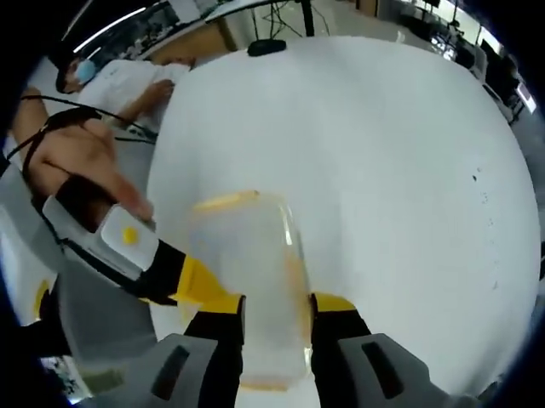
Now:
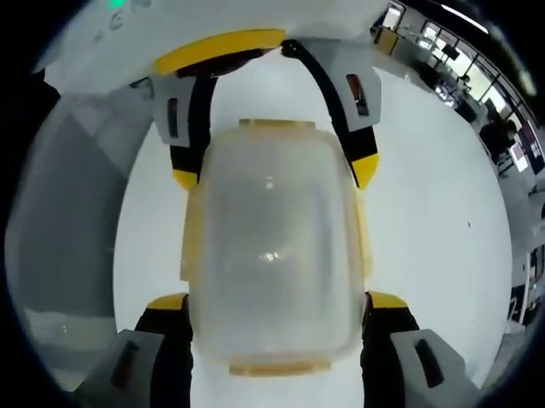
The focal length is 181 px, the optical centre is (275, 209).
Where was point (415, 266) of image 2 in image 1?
[404, 232]
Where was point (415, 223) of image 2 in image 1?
[398, 186]
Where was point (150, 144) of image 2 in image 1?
[153, 171]
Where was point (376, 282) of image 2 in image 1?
[354, 253]
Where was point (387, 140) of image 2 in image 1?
[357, 108]
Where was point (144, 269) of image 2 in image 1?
hidden
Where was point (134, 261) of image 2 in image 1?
hidden
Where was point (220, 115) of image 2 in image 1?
[200, 132]
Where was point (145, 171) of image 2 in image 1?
[154, 193]
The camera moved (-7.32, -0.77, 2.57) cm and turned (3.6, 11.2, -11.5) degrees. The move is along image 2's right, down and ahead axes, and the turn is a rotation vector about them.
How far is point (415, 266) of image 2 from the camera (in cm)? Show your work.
Same point in image 1: (404, 232)
Lens distortion: too large to triangulate
Depth ~ 17.2 cm
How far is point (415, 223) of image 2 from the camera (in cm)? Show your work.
Same point in image 1: (398, 186)
Lens distortion: too large to triangulate
Depth ~ 19.1 cm
